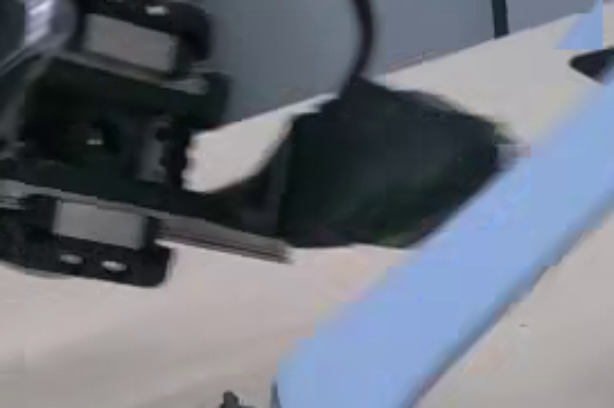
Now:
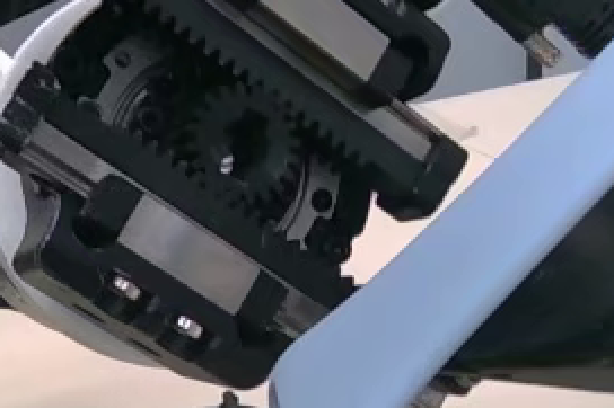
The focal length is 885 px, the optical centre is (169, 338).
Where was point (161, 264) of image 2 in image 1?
moved
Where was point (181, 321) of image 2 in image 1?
moved
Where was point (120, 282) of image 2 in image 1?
moved
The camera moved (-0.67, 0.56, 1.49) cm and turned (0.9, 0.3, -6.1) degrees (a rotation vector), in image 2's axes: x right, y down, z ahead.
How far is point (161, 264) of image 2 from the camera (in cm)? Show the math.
In image 1: it moved, so can't triangulate
Depth ≈ 12.7 cm
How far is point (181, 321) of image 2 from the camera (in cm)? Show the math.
In image 1: it moved, so can't triangulate
Depth ≈ 12.9 cm
